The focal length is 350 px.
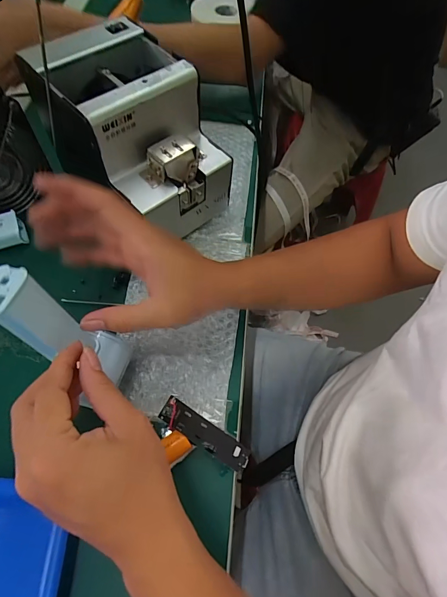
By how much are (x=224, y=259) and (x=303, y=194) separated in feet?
1.58

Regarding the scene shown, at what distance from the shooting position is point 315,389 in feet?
1.55

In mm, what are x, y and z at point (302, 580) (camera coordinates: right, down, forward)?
(86, 306, 365)

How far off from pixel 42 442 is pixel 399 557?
26.6 cm

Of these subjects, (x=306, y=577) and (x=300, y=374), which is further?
(x=300, y=374)

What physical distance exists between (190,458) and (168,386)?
69mm

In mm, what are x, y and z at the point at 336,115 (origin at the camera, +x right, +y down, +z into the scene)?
(266, -429, 818)

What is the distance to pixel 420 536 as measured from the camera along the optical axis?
23.0 centimetres

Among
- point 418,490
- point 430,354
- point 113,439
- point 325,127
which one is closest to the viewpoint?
point 113,439

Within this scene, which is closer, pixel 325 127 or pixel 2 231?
pixel 2 231

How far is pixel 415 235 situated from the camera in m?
0.32

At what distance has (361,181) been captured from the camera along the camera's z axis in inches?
36.30

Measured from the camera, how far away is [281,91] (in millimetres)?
1098

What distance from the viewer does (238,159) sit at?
0.49 meters

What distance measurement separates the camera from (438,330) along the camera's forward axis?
256 millimetres

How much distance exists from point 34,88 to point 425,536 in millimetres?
507

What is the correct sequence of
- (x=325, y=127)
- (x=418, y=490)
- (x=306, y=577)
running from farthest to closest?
(x=325, y=127) > (x=306, y=577) > (x=418, y=490)

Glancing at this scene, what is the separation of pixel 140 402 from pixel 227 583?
16.1 centimetres

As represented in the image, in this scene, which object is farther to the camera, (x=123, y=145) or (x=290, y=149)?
(x=290, y=149)

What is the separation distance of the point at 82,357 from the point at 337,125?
801 mm

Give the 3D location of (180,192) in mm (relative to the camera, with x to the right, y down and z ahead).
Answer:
(-45, -110, 367)

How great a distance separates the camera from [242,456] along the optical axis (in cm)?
31.1

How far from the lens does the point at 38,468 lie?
0.594 feet
